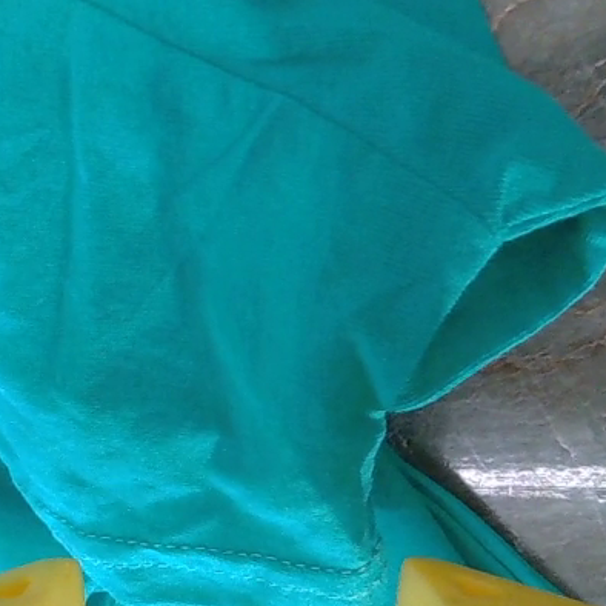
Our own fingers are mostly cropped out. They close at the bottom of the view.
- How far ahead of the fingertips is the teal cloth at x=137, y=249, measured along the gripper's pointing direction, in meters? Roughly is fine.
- 0.03 m.
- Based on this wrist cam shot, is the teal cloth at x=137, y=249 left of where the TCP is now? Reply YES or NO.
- YES.
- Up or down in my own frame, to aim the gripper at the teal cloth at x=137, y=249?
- Up.
